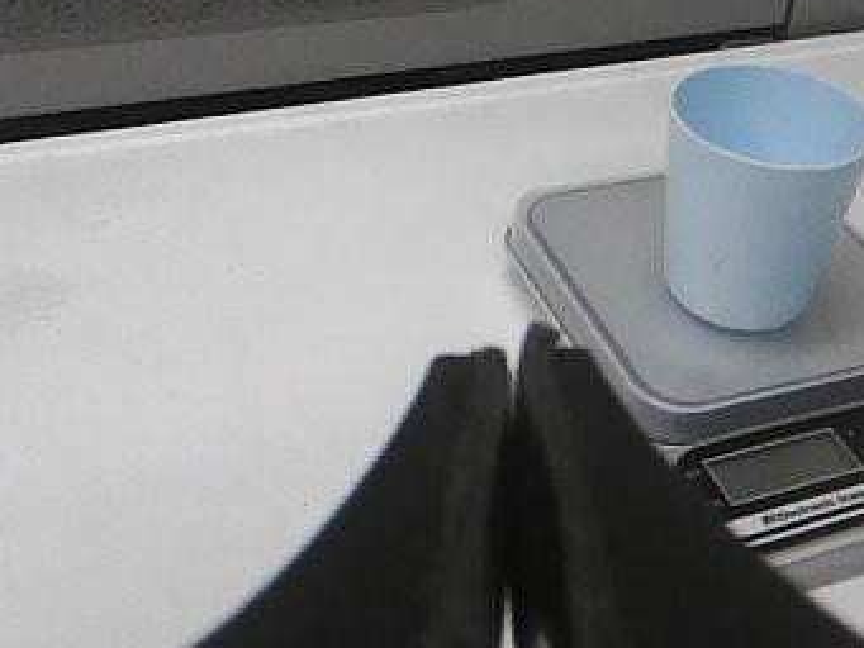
| the cup_width | 0.064 m. |
| the cup len | 0.102 m. |
| the scale distance from viewpoint | 0.450 m. |
| camera-to-cup distance | 0.493 m. |
